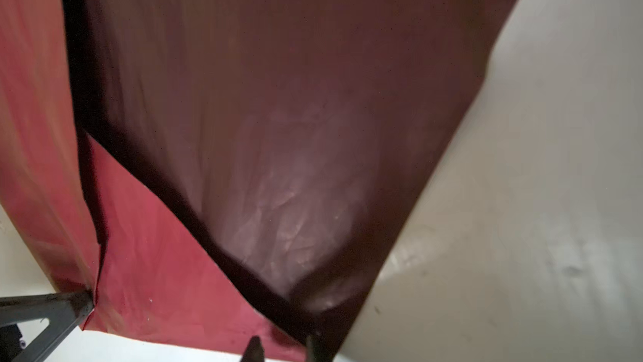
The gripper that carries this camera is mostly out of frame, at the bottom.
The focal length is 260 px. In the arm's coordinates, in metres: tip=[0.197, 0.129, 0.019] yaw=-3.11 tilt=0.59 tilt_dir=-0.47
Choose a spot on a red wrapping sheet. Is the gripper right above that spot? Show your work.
Red wrapping sheet: at (278, 101)
Where the gripper would land: (297, 328)
Error right in the picture ≈ -0.004 m
Error up in the picture ≈ 0.082 m
Picture right, in the arm's axes = (cos(yaw), sin(yaw)) = (cos(-3.11), sin(-3.11)) = (-1.000, -0.032)
Picture up, in the arm's axes = (-sin(yaw), cos(yaw)) = (0.032, -1.000)
Move = error right * picture right + error up * picture up = -0.004 * (-1.000, -0.032) + 0.082 * (0.032, -1.000) = (0.007, -0.082) m
Target = tip + move = (0.197, 0.129) + (0.007, -0.082) = (0.204, 0.047) m
Length of the move = sqrt(0.007^2 + (-0.082)^2) = 0.082 m
Lined up (within 0.02 m)? 0.082 >= 0.02, so no
